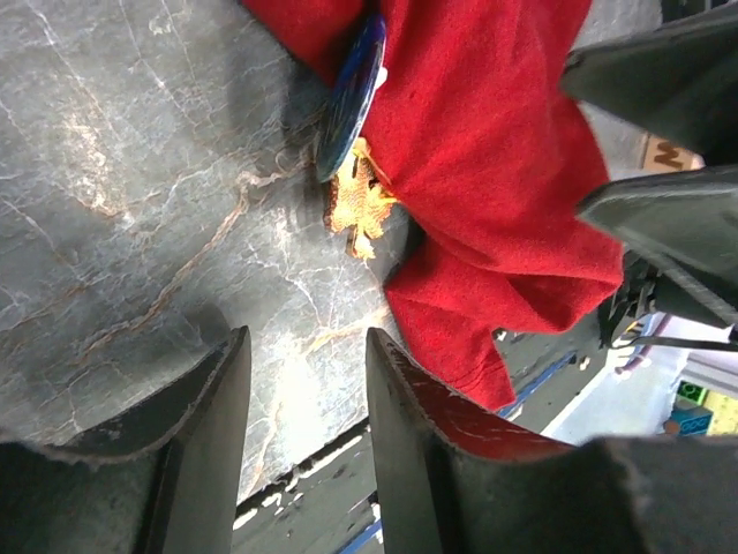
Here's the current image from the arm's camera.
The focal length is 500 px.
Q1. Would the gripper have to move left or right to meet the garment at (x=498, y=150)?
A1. right

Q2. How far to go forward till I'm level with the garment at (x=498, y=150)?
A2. 4.8 centimetres

